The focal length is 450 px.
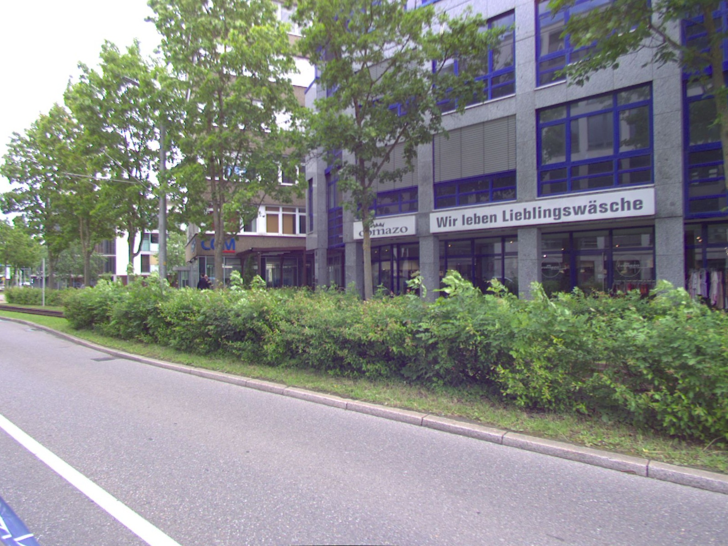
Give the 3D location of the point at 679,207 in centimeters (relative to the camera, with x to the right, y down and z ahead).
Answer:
(831, -167, 1227)

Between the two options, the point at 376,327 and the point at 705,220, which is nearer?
the point at 376,327

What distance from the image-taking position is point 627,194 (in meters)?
12.9

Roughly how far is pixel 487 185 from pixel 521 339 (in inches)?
449

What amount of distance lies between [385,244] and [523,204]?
7588 mm

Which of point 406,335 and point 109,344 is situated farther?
point 109,344

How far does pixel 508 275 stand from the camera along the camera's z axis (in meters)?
18.7

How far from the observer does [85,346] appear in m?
11.4

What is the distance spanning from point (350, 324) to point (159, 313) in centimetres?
581

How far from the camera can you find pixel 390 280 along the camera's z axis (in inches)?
914

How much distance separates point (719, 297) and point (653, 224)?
2.76 metres

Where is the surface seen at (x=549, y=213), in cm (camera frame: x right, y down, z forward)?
(568, -178, 1417)

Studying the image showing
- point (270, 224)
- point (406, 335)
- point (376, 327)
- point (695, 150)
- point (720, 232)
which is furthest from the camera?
point (270, 224)

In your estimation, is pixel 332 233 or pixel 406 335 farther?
pixel 332 233

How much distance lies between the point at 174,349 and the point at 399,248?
43.5 feet

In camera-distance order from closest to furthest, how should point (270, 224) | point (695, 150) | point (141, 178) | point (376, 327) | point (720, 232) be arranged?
point (376, 327) < point (695, 150) < point (720, 232) < point (141, 178) < point (270, 224)

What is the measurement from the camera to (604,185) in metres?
13.6

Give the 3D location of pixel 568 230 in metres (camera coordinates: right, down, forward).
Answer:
(7.29, -1.46, 16.50)

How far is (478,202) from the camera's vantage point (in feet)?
52.0

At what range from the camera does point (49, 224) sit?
98.5ft

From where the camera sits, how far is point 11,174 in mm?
30525

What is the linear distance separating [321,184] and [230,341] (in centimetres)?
1563

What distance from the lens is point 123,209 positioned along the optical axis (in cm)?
2321
